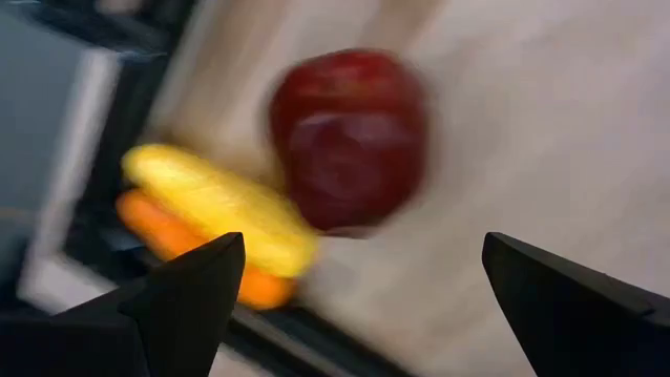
What is the direct line distance between the surface at (643, 247) and the apple near (348, 137)? approx 0.187 m
Which would the camera see as farther away: the surface at (564, 74) or the surface at (306, 152)? The surface at (564, 74), by depth.
Where along the depth axis is the apple near (348, 137), counting from the camera? 0.127 m, roughly.
The surface at (417, 30) is how far from the camera? Depth: 0.161 m.
The surface at (442, 109) is how far from the surface at (306, 152)? About 0.086 m, straight-line.
Say the depth of the surface at (643, 247). 0.188 m or so.
